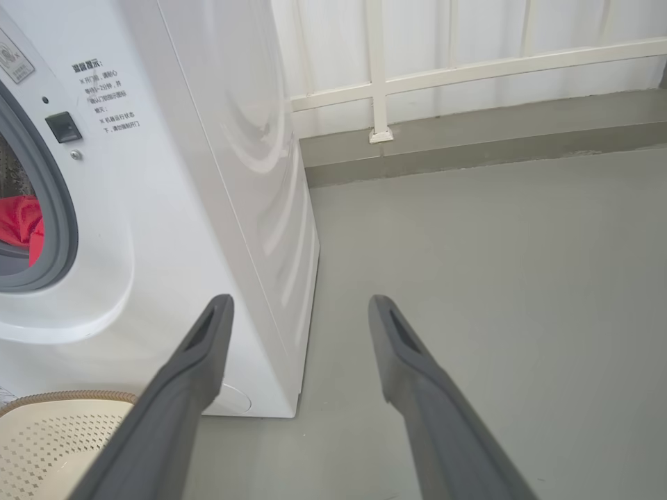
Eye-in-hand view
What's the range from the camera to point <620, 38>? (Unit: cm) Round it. The distance from the camera to point <620, 38> is 86 cm.
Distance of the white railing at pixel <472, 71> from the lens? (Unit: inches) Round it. The white railing at pixel <472, 71> lies at roughly 36 in from the camera.
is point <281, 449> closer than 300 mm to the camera No.
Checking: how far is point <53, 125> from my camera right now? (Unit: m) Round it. The camera sees point <53, 125> at a depth of 0.22 m.
